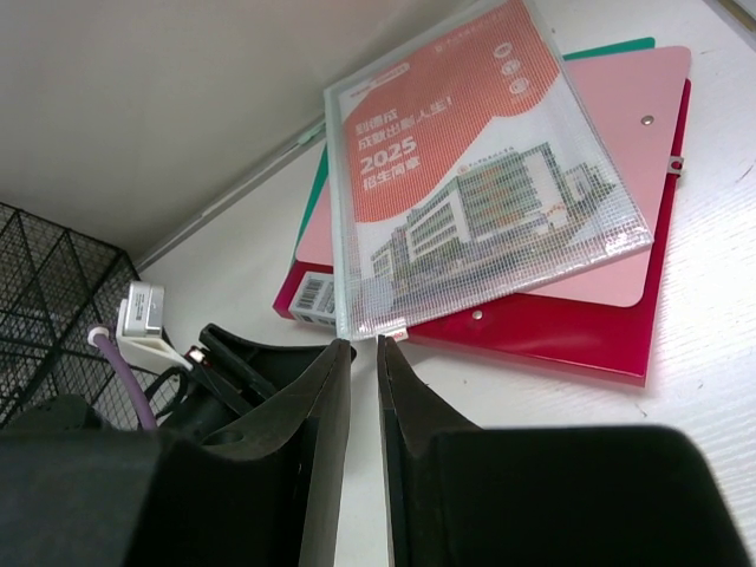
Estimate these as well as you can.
<question>how much left or right till im lined up with the red clip file at (567, 337)
Answer in inches. Answer in JSON. Use signs: + is right.</question>
<answer>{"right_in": 5.0}</answer>
<question>is the pink folder at (638, 177) left of the jaws
Answer in JSON.</question>
<answer>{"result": false}</answer>
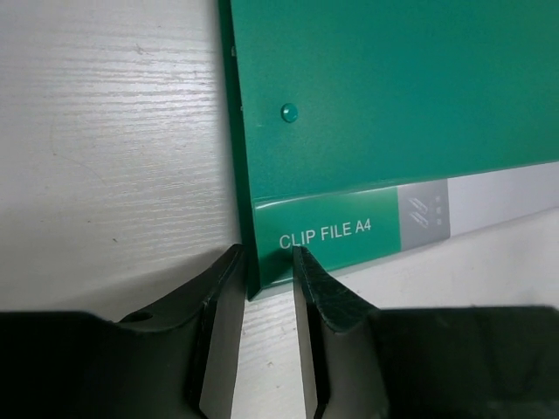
<question>how much left or right till im lined up with the file at (393, 105)
Answer in inches. Answer in JSON. Use signs: + is right.</question>
<answer>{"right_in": 2.5}</answer>
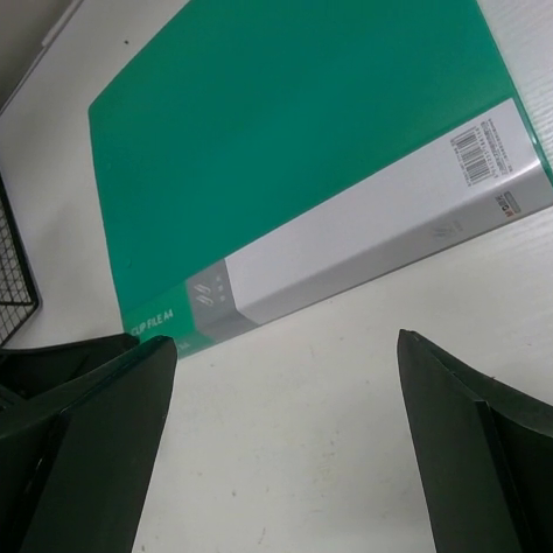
<question>how much left or right till im lined up with the file at (300, 140)
Answer in inches. Answer in JSON. Positive means right.</question>
<answer>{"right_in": 0.2}</answer>
